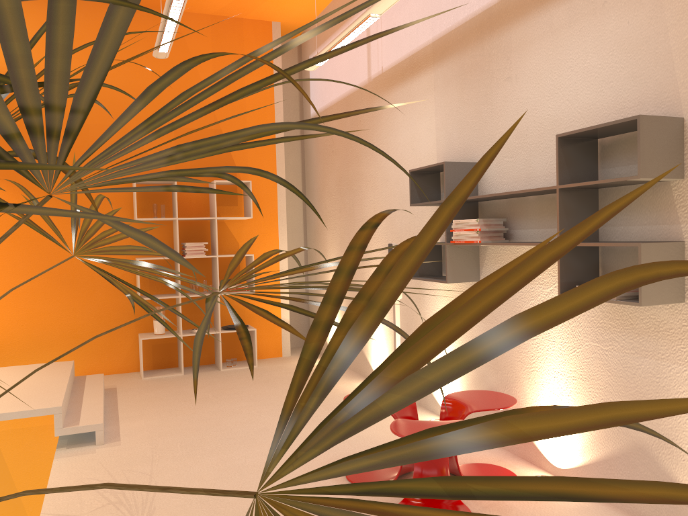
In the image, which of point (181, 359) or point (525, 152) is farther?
point (181, 359)

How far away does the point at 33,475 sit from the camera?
599 centimetres

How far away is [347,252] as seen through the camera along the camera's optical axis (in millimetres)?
859

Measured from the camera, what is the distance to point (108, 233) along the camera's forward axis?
2.25 metres

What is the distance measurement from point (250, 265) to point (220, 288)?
149 mm

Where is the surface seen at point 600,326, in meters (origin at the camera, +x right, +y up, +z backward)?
(1.29, -0.34, -3.00)

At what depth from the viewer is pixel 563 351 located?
3.26 m

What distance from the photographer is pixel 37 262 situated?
235 inches

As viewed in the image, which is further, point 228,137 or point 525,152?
point 525,152

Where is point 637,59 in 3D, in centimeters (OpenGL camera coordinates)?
(135, 91, -273)

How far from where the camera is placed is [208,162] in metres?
6.56

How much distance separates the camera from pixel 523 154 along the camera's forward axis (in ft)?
11.5

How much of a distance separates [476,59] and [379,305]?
3.55 metres

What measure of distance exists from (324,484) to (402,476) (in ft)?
1.49

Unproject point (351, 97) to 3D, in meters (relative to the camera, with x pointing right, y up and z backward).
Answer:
(0.07, 1.59, -5.87)

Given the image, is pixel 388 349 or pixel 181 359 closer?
pixel 388 349

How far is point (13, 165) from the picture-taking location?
0.76 metres

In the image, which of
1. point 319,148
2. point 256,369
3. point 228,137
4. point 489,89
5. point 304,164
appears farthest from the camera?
point 304,164

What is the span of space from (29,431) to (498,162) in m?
5.24

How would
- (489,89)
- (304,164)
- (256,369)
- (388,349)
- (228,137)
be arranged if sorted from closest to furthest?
(228,137) → (489,89) → (388,349) → (256,369) → (304,164)

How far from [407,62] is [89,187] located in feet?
13.7

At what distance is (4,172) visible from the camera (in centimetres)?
583

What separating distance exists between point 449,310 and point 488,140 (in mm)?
3235
